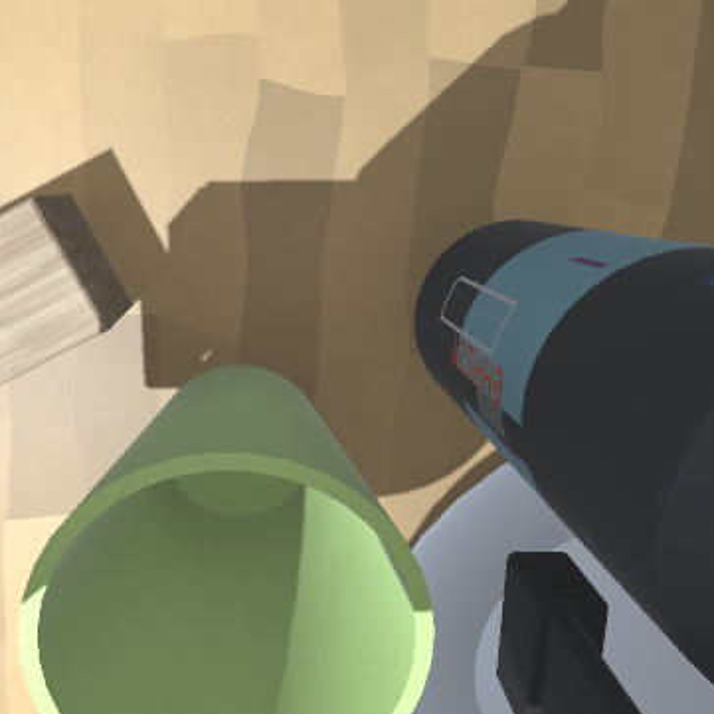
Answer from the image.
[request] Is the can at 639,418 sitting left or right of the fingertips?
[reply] right
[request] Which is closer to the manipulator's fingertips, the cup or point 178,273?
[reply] the cup
